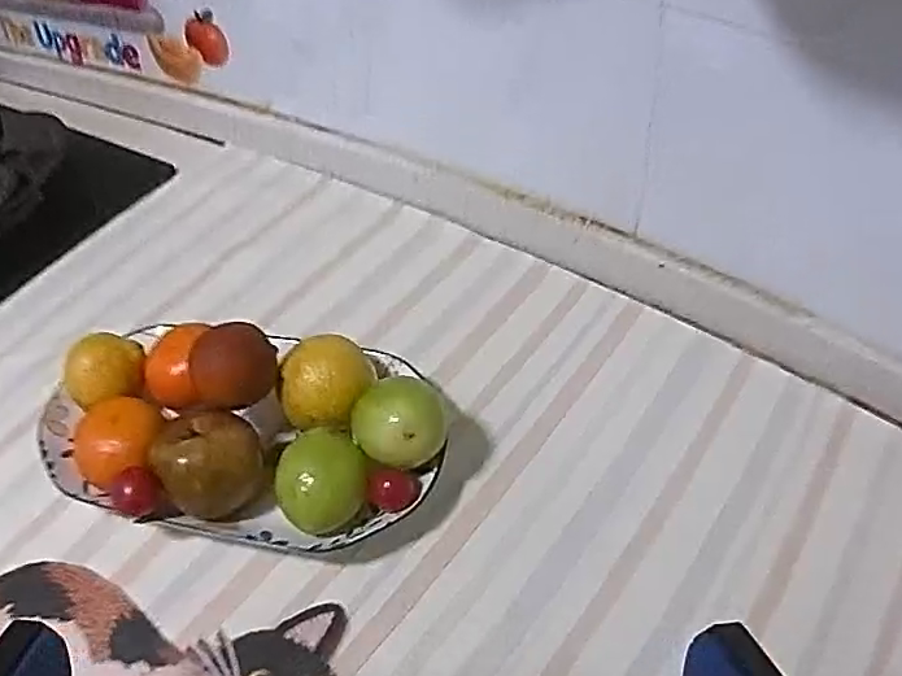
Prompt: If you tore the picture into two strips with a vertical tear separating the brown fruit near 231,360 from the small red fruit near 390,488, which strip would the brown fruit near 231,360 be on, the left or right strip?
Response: left

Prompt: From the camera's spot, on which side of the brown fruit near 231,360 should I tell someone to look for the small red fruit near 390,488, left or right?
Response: right

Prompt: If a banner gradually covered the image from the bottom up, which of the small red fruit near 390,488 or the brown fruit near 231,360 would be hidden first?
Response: the small red fruit

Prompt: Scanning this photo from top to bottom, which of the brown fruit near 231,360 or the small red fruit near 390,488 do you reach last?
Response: the small red fruit

